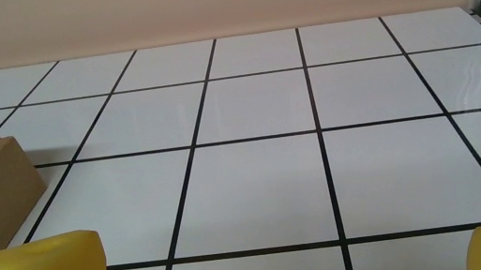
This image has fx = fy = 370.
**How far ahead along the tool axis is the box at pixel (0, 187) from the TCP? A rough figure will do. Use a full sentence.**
The gripper's remaining advance to be level with the box is 120 mm.

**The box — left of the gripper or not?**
Yes

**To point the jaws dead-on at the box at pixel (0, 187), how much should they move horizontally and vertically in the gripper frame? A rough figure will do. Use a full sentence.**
It's 179 mm left and 75 mm down in the gripper's frame.

